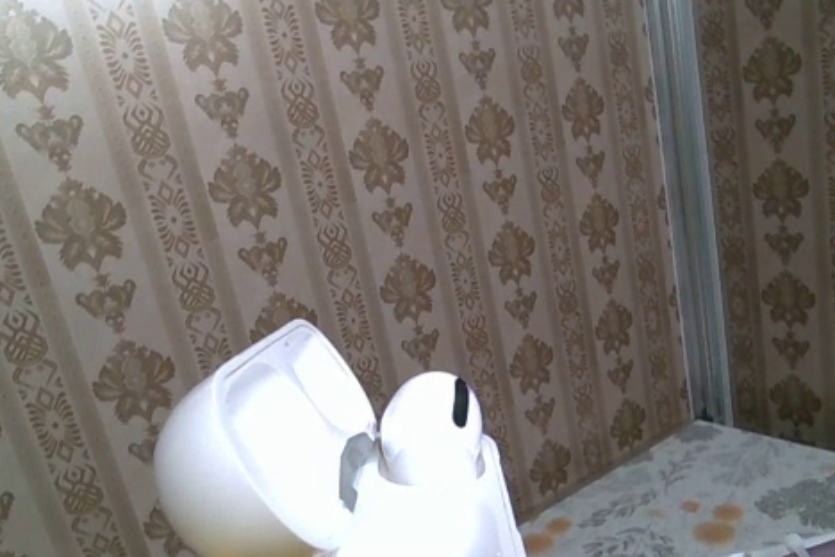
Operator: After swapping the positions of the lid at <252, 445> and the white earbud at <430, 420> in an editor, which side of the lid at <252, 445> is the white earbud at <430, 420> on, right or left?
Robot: left
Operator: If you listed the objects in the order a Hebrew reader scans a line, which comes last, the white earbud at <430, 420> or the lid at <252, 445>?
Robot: the lid
